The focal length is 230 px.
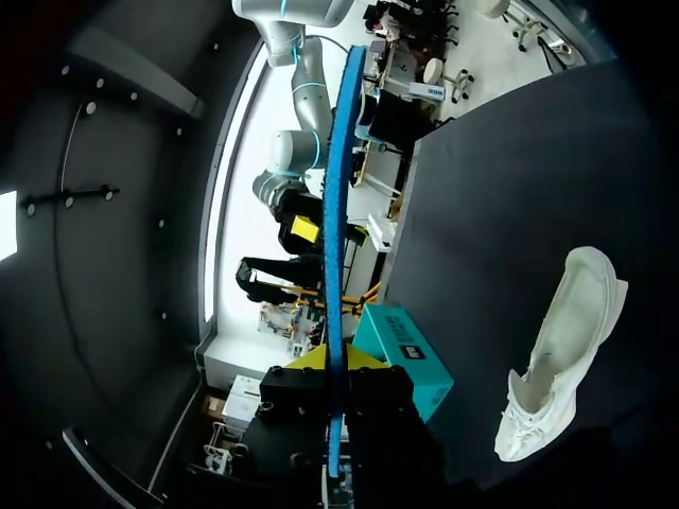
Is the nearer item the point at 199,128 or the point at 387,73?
the point at 387,73

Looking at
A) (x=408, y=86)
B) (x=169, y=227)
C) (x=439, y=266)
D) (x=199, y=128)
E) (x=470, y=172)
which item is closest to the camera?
(x=470, y=172)

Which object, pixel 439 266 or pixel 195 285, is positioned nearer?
pixel 439 266

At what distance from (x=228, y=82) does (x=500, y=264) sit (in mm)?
3650

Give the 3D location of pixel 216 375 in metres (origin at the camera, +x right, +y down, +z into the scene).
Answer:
(-1.999, 1.921, 2.962)

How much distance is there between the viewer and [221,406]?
2.224 meters

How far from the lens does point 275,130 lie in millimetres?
2713

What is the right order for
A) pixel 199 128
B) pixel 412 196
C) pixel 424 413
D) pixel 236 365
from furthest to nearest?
pixel 236 365 > pixel 199 128 > pixel 412 196 > pixel 424 413

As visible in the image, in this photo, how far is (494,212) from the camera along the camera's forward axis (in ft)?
1.210

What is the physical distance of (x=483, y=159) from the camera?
410 millimetres

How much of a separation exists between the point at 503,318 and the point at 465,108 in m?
2.247

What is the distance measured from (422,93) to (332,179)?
117.28 inches

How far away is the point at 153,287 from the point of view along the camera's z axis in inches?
93.33

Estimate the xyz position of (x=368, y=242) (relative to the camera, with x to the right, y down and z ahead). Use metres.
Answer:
(0.443, -0.253, 3.180)

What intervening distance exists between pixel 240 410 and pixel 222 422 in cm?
35.2

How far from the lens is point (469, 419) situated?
0.943 feet

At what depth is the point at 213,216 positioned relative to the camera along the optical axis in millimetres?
2689

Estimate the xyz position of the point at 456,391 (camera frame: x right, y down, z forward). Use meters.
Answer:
(0.246, 0.272, 0.356)

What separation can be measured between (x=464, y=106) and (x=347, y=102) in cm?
245.9

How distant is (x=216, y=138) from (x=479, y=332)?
3291 mm

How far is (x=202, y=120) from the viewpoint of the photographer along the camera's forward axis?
2269 mm

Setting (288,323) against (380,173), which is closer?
(380,173)

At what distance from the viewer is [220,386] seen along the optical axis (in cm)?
301.5
